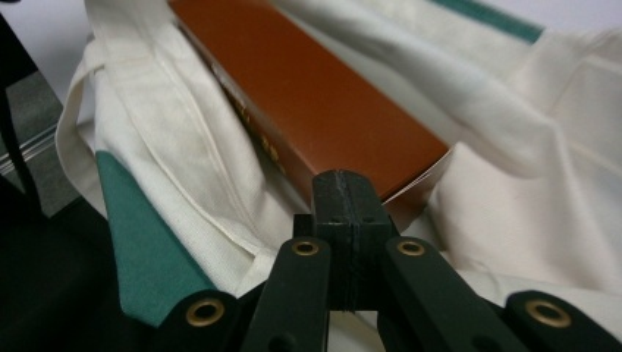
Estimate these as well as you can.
how about point x=342, y=214, is it farther than 20 cm from the camera
=> no
Point x=55, y=250 nearer to the lens than point x=197, y=138?
=> no
Is distance camera to point x=437, y=260 smaller than 4 cm?
=> no
